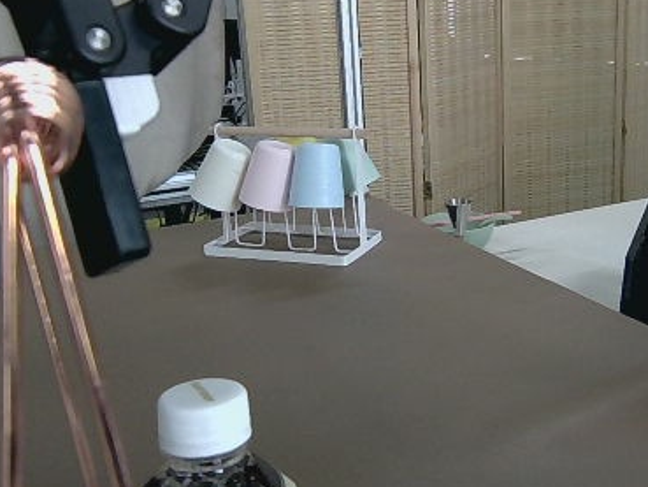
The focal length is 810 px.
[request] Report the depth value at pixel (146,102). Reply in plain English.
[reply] The camera is separated from pixel (146,102) by 174mm.
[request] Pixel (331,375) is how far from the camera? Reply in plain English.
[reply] Looking through the camera, pixel (331,375) is about 775mm away.
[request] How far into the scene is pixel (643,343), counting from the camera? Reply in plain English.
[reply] Seen from the camera, pixel (643,343) lies at a depth of 780mm.
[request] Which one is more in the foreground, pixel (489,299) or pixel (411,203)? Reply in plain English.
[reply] Of pixel (489,299) and pixel (411,203), the shallower in depth is pixel (489,299).
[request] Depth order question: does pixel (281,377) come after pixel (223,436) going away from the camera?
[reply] Yes
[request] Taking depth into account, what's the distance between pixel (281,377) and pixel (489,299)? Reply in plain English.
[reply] The straight-line distance between pixel (281,377) and pixel (489,299) is 281mm.
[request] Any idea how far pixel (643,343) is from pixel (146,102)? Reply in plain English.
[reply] The actual distance between pixel (643,343) and pixel (146,102) is close to 713mm.
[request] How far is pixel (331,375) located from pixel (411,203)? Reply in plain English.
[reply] The vector from pixel (331,375) to pixel (411,203) has a length of 1227mm.
